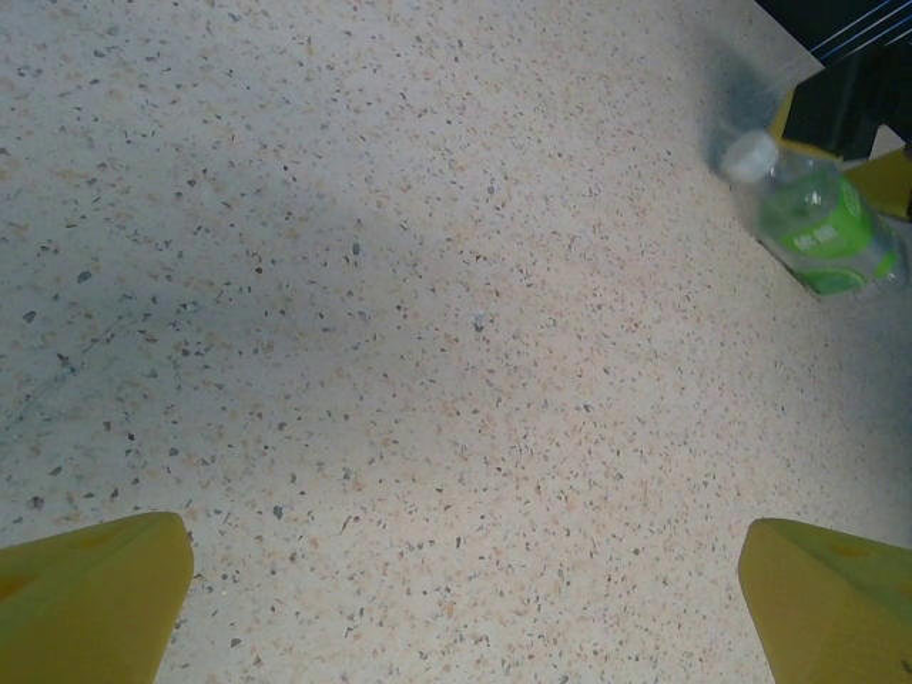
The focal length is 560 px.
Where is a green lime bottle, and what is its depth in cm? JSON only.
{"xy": [808, 214], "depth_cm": 38.1}
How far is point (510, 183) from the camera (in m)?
0.28
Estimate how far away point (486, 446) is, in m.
0.24
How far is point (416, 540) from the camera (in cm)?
21.0
